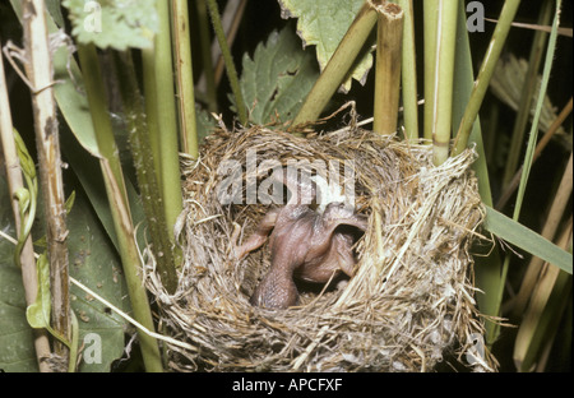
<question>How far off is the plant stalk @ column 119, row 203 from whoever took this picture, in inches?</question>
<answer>around 9.5 inches</answer>
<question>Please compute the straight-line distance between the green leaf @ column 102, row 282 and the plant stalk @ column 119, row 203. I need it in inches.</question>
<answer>around 2.0 inches</answer>
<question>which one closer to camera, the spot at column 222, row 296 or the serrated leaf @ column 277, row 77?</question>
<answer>the spot at column 222, row 296</answer>
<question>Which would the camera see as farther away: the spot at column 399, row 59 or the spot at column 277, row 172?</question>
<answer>the spot at column 277, row 172</answer>
